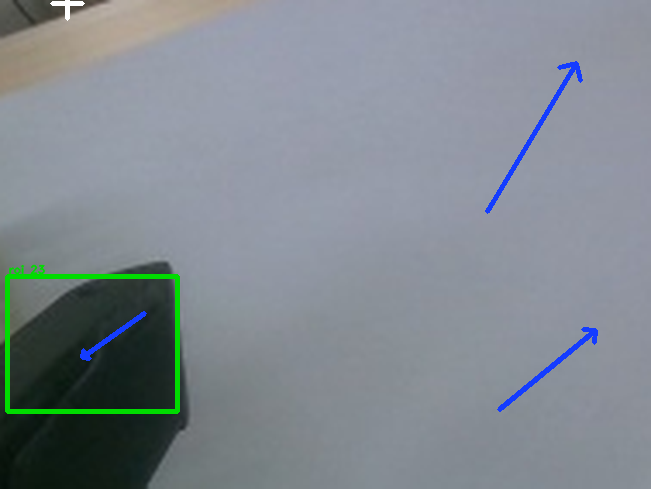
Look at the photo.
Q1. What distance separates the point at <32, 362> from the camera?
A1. I'd say 7.6cm.

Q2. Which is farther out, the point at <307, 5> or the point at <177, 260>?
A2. The point at <307, 5>, it's more distant.

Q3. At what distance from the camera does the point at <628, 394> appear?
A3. The point at <628, 394> sits about 22.5cm away.

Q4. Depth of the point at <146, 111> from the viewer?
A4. About 36.5cm from the camera.

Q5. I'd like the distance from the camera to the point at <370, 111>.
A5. The camera is 34.3cm from the point at <370, 111>.

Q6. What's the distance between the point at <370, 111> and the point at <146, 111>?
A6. 10.6cm

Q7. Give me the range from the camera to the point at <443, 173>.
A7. Around 30.8cm.

